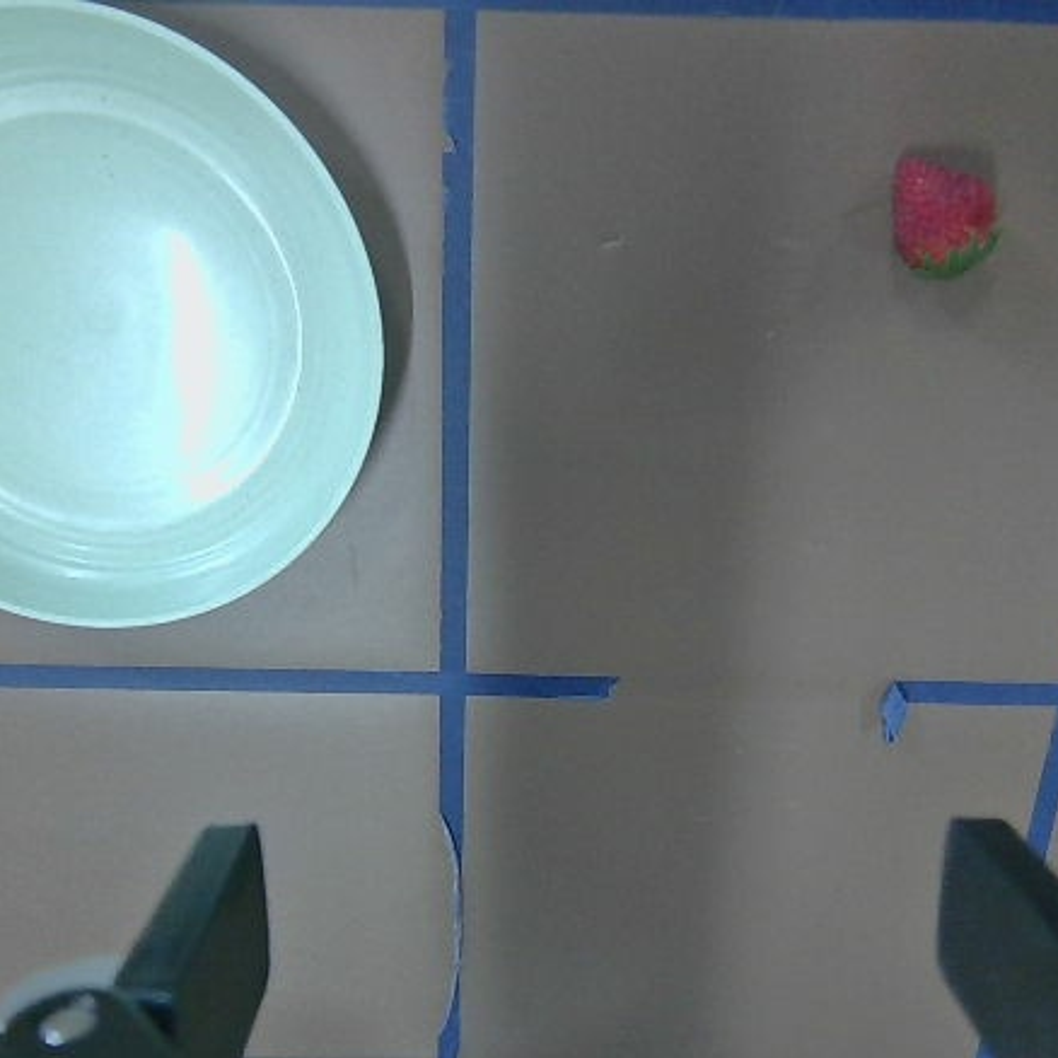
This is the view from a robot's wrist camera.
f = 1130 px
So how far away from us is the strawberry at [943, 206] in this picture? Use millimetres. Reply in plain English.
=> The range from the camera to the strawberry at [943, 206] is 346 millimetres.
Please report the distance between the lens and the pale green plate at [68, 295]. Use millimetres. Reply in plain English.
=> The range from the camera to the pale green plate at [68, 295] is 373 millimetres.
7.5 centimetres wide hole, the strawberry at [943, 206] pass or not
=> yes
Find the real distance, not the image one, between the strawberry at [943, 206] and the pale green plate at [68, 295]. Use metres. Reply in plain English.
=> In the real scene, the strawberry at [943, 206] and the pale green plate at [68, 295] are separated by 0.281 metres, point to point.
